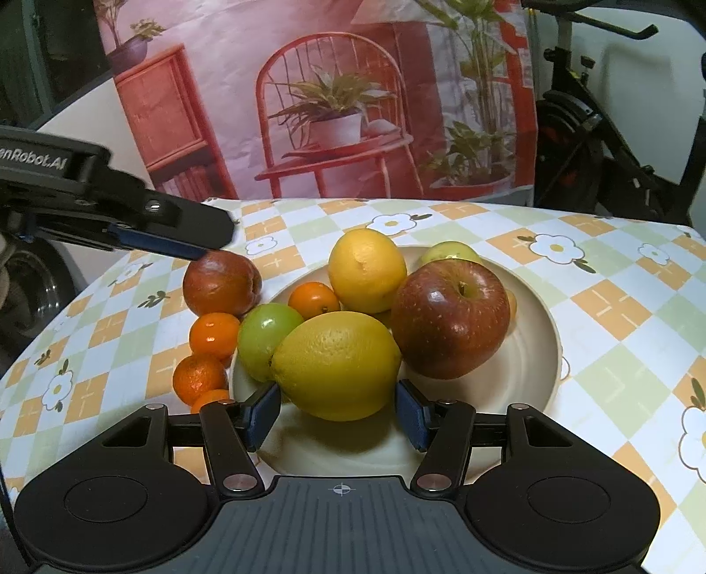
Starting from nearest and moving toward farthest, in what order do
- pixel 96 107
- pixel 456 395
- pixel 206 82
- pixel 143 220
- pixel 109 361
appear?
pixel 143 220 < pixel 456 395 < pixel 109 361 < pixel 206 82 < pixel 96 107

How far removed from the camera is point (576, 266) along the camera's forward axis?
0.754 feet

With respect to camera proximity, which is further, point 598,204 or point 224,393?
point 598,204

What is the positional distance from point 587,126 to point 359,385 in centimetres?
116.2

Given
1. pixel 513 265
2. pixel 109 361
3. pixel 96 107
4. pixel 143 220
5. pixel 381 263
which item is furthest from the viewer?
pixel 96 107

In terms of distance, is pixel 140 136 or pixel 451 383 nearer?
pixel 451 383

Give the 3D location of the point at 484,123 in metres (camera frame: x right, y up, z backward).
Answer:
(0.465, 0.592, -0.854)

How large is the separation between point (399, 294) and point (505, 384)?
0.080 metres

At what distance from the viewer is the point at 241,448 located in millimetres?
71

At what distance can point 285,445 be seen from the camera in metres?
0.163

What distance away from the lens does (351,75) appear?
0.709 m

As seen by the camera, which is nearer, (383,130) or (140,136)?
(140,136)

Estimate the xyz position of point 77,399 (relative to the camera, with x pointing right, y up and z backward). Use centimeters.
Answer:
(-25.5, -8.8, -23.9)

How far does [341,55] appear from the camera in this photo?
670 millimetres

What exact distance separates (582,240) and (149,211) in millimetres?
352

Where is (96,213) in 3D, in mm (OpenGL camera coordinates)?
(-87, 35, -92)

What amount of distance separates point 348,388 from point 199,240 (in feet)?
0.283

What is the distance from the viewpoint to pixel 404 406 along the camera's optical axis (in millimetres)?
115

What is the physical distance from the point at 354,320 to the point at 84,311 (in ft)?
1.486

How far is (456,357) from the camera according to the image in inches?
5.73

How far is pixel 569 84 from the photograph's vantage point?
27.62 inches

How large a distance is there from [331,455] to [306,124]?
834 mm

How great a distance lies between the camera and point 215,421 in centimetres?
8.3
